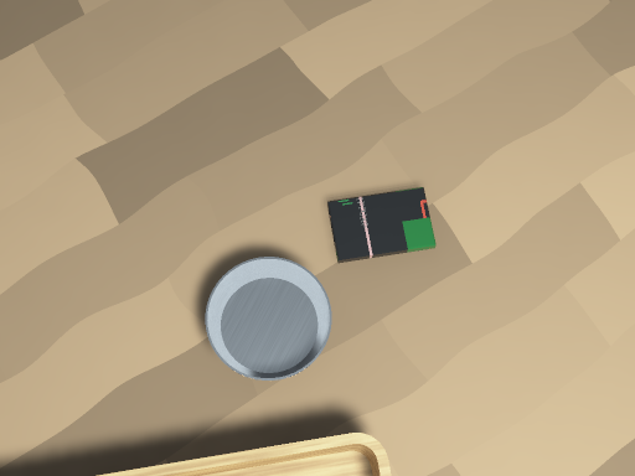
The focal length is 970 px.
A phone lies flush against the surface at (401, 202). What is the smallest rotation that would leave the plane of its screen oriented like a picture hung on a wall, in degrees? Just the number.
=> 90
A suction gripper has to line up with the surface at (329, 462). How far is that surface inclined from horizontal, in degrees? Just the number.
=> 0
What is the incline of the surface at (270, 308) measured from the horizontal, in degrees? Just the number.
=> 0
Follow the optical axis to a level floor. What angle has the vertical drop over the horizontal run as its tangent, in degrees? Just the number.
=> 73
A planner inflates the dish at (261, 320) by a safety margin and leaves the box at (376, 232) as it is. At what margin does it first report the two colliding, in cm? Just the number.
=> 2.3
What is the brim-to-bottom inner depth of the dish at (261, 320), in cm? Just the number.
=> 1.9
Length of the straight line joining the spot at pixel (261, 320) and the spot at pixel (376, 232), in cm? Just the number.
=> 8.3
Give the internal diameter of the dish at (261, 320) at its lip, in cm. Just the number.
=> 6.5
